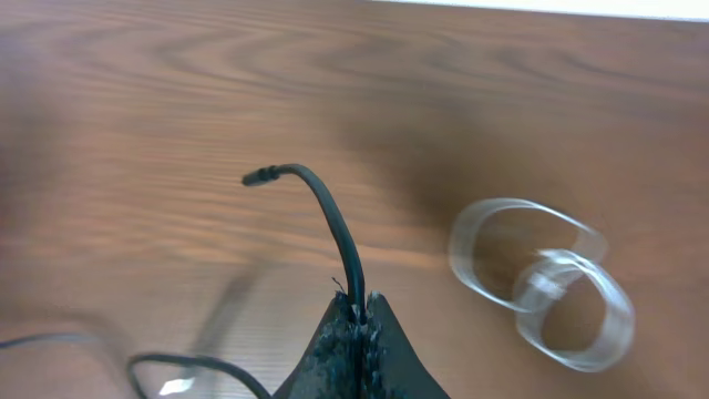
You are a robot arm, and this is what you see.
Prompt: Find the distance between the point at x=195, y=114 and the camera.
Response: 41 cm.

Prompt: Say the depth of the point at x=134, y=28.
Response: Estimated at 44 cm.

Prompt: In three-dimensional space, how far apart are the point at x=217, y=115 and the point at x=134, y=28?
Response: Close to 17 cm.

Prompt: The point at x=668, y=341 is how far from the camera?
Response: It's roughly 36 cm from the lens.

Prompt: What depth does the camera see the point at x=217, y=115 at?
Response: It's 41 cm away.

Prompt: Depth estimate for the point at x=586, y=213, please.
Response: Depth: 39 cm.

